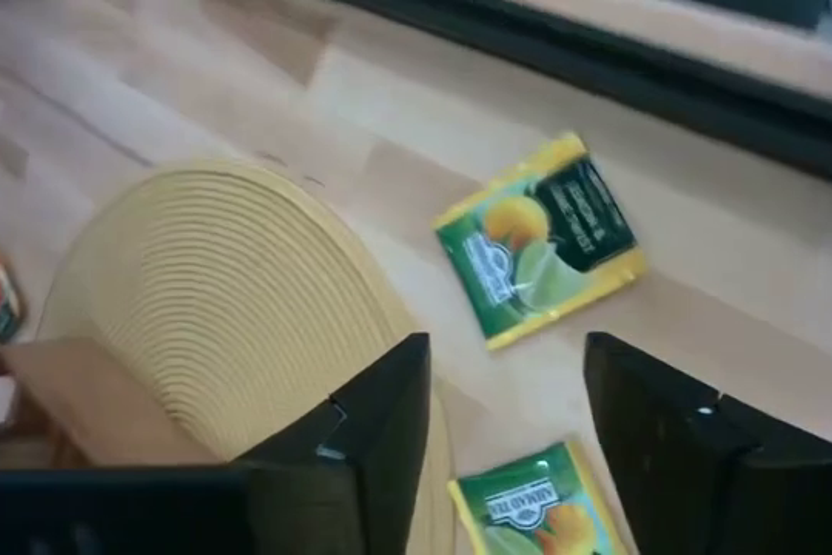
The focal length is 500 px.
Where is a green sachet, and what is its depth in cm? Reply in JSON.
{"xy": [529, 503], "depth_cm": 21.7}
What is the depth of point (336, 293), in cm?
26.0
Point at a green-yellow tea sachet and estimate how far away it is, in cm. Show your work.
Pixel: (536, 238)
Endpoints: (462, 277), (613, 201)
Apparent size = √((613 - 462)² + (277 - 201)²) = 169 px
True size ≈ 7.4 cm
Depth = focal length × true size / apparent size = 500 × 7.4 / 169 = 21.9 cm
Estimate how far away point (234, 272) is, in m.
0.290
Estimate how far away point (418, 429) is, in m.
0.089
